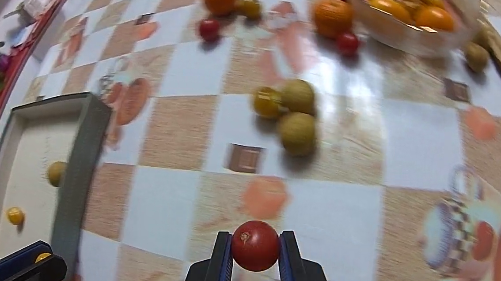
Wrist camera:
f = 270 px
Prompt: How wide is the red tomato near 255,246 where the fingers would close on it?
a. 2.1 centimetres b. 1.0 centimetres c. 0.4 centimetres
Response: a. 2.1 centimetres

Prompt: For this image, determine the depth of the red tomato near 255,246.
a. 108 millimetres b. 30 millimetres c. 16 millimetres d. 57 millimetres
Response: a. 108 millimetres

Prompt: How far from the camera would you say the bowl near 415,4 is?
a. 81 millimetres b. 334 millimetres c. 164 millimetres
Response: c. 164 millimetres

